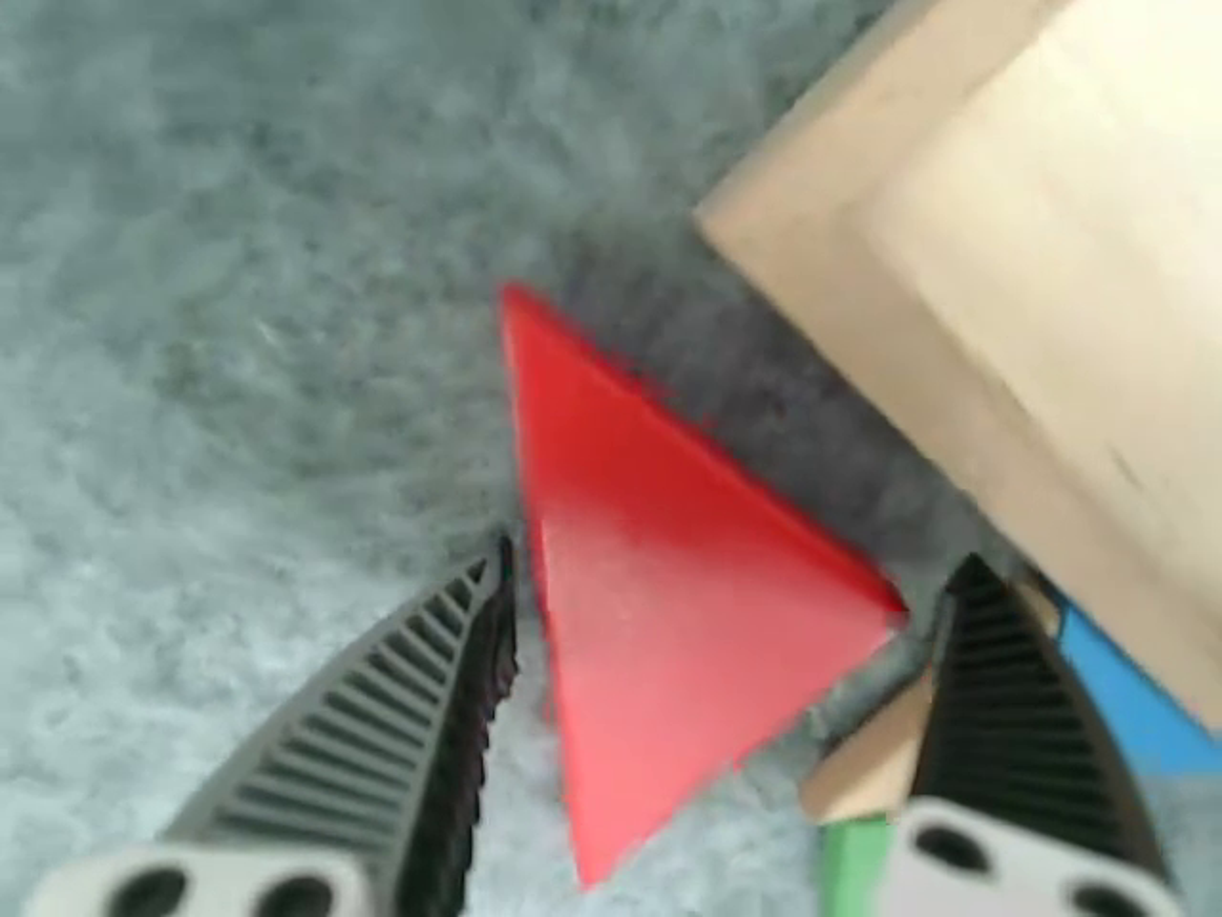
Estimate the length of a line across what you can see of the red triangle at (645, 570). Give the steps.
Physical size ≈ 4.0 cm
Endpoints: (534, 587), (840, 542)
Size in pixels = √((840 - 534)² + (587 - 542)²) = 309 px
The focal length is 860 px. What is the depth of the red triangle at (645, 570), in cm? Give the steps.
Distance from the camera = focal length · physical size / size in pixels = 860 · 4.0 / 309 = 11.1 cm
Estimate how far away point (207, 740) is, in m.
0.134
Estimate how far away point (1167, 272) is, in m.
0.111
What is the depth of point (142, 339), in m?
0.105
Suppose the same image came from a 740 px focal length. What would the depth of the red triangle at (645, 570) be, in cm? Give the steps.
Distance from the camera = focal length · physical size / size in pixels = 740 · 4.0 / 309 = 9.6 cm
